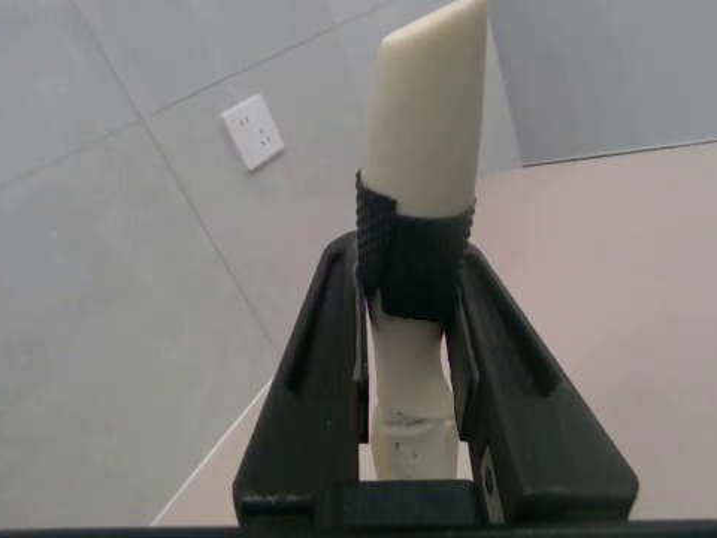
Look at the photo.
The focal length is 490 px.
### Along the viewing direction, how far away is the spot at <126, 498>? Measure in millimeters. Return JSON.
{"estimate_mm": 551}

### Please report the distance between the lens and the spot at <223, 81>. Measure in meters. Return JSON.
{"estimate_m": 0.669}

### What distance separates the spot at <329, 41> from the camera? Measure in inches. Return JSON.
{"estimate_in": 33.8}

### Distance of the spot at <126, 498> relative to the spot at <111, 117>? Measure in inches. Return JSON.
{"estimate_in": 16.9}

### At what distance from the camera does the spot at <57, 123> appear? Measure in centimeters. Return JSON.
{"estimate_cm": 49.6}

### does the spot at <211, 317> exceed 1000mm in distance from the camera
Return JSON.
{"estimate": false}

